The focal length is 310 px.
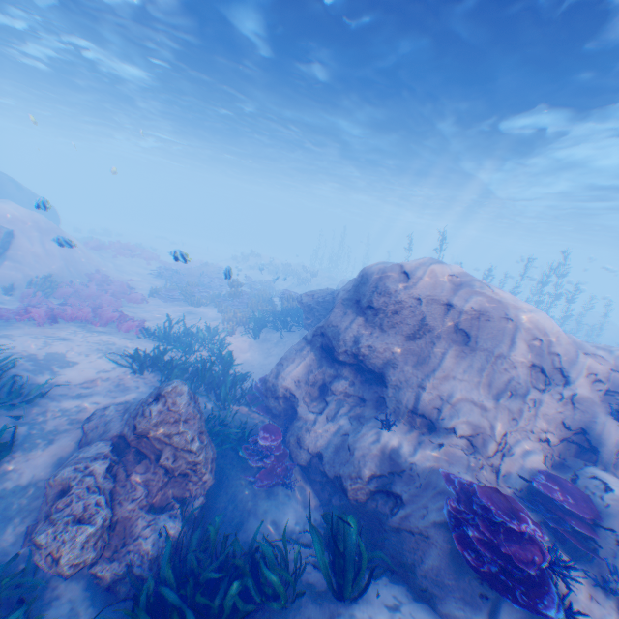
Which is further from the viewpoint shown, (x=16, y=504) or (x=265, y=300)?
(x=265, y=300)

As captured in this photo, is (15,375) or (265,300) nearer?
(15,375)

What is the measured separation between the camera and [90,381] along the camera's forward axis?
29.6 feet

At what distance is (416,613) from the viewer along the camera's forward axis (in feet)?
15.7

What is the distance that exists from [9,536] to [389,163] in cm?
2870

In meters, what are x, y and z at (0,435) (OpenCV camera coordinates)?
(-5.91, 2.41, 5.92)

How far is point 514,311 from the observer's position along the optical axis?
8000mm

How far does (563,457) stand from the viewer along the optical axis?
688cm

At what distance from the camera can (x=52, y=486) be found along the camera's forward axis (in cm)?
531

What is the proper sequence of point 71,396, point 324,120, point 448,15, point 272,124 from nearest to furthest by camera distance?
point 71,396 → point 448,15 → point 324,120 → point 272,124

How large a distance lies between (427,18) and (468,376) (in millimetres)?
10716

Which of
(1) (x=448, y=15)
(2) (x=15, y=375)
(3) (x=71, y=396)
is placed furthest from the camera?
(1) (x=448, y=15)

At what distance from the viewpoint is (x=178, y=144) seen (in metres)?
36.1

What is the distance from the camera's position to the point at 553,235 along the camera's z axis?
4469 centimetres

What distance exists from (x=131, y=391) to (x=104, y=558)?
4534 mm

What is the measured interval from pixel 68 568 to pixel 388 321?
25.1 ft

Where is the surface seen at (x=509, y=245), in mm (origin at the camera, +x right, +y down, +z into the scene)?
(45858, -14768, 71062)

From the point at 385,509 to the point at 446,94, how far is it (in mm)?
15851

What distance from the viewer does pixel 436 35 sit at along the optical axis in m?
10.1

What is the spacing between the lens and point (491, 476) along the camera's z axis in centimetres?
642

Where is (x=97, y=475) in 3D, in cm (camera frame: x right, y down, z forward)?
(-372, 290, 542)

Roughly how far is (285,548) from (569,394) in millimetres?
6937
